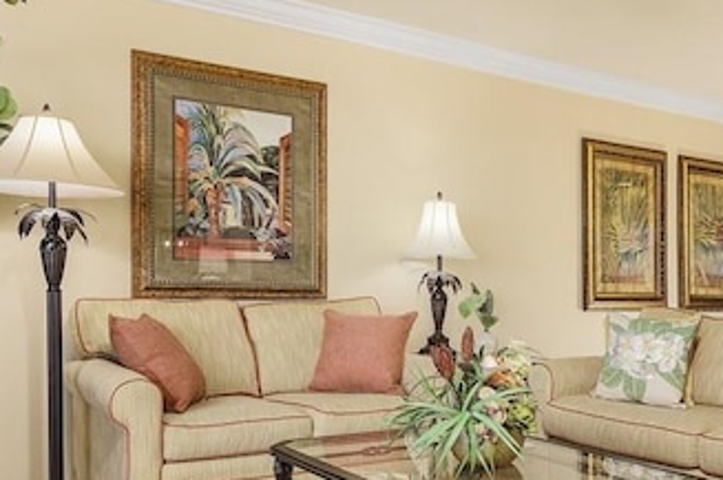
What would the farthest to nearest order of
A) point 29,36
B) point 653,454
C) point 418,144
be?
point 418,144
point 29,36
point 653,454

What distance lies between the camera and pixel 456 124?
511 cm

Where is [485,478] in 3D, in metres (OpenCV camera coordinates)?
(0.34, 0.67, 2.28)

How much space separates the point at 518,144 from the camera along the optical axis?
5.35 meters

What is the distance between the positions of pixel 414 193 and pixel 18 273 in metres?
2.11

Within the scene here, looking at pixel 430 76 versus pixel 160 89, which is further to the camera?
pixel 430 76

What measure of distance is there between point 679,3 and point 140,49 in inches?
105

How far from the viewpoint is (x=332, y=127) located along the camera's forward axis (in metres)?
4.69

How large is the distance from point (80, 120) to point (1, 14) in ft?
1.71

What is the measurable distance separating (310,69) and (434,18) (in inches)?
28.6

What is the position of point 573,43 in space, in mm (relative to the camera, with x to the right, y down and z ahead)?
(1270, -1170, 4995)

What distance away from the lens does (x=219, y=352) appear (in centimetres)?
394

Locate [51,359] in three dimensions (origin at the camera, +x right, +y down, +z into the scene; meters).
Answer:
(-1.19, 0.47, 3.44)

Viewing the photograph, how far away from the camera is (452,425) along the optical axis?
2.26 m

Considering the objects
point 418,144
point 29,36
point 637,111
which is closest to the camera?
point 29,36

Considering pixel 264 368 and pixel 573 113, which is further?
pixel 573 113

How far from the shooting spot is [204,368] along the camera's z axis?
387 centimetres

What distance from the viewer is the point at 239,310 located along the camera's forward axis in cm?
414

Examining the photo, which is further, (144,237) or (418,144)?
(418,144)

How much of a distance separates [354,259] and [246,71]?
1129 mm

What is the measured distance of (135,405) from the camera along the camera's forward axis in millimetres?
3125

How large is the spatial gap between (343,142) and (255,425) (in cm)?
192

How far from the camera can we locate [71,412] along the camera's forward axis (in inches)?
151
